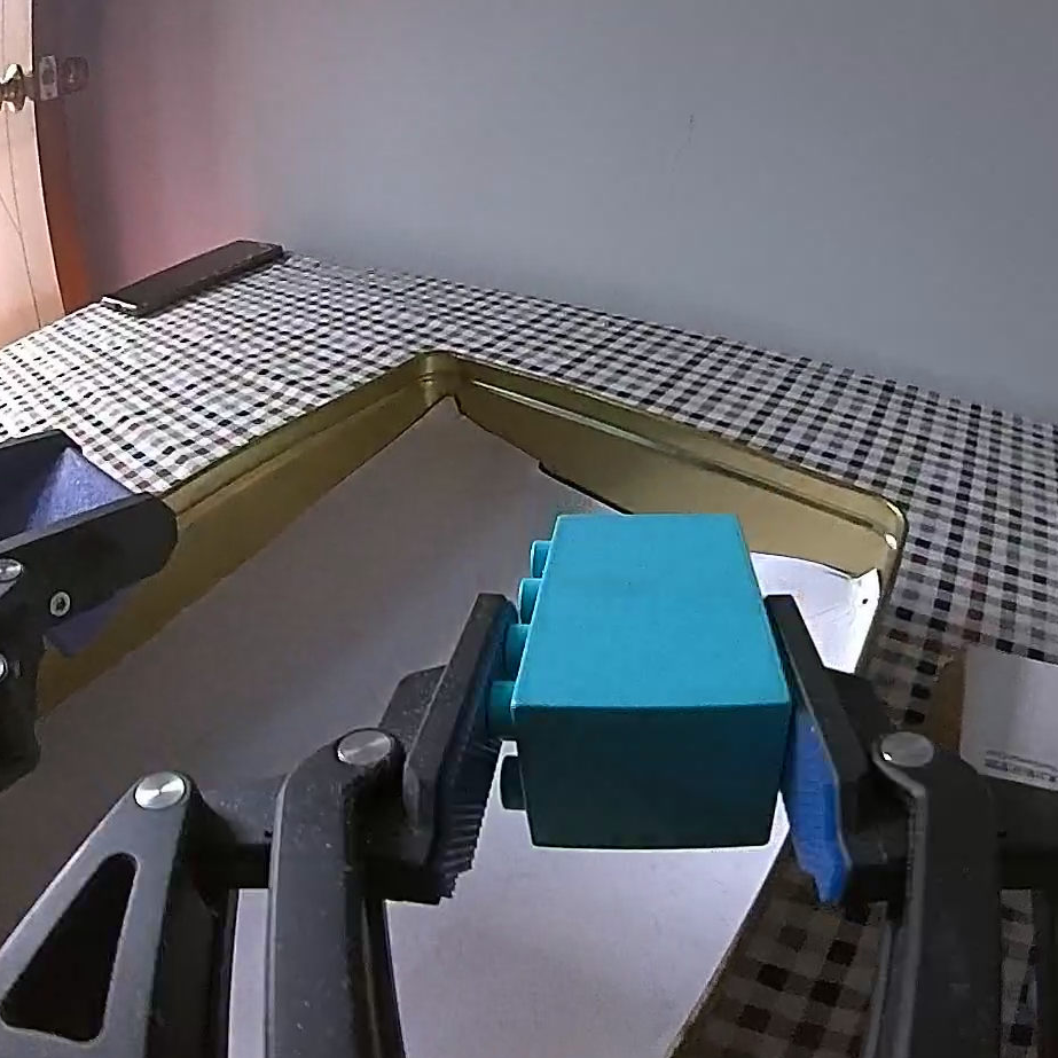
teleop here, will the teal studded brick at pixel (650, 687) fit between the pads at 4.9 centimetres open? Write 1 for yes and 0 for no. 1
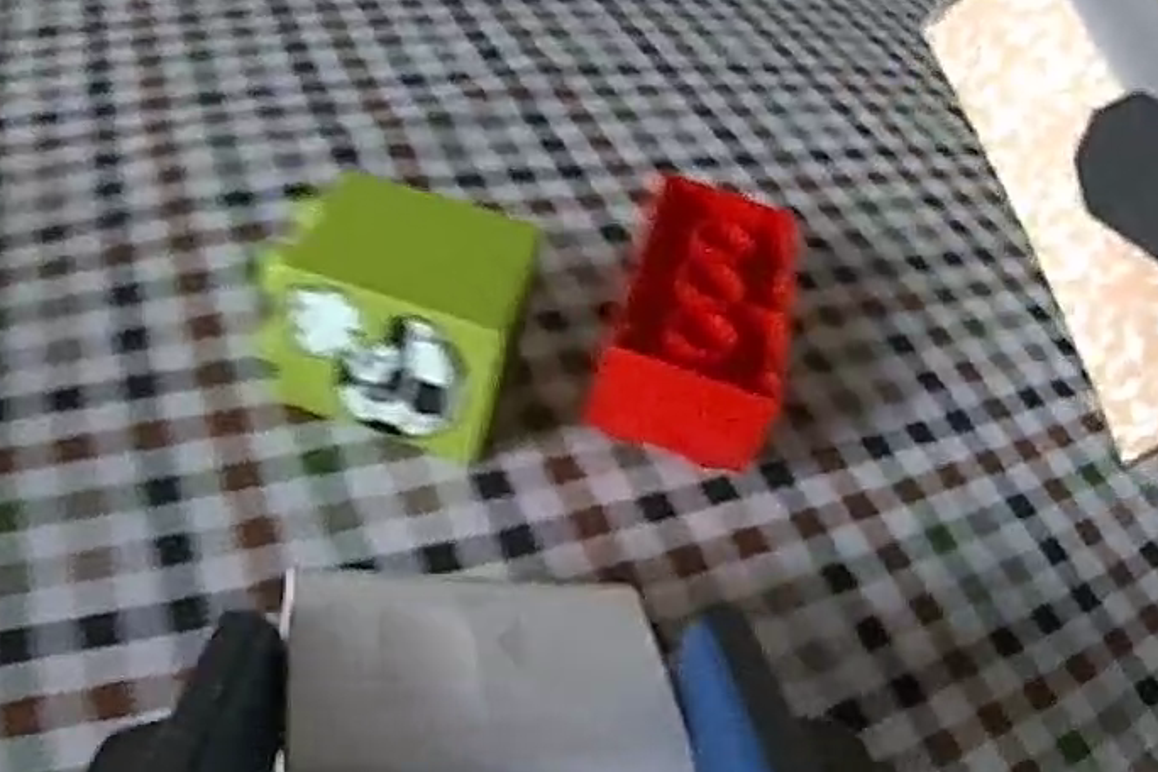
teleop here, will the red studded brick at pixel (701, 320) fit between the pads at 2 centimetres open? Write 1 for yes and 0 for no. 0
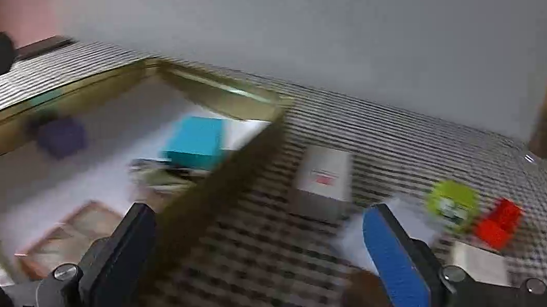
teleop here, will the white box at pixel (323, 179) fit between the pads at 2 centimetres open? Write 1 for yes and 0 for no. 0
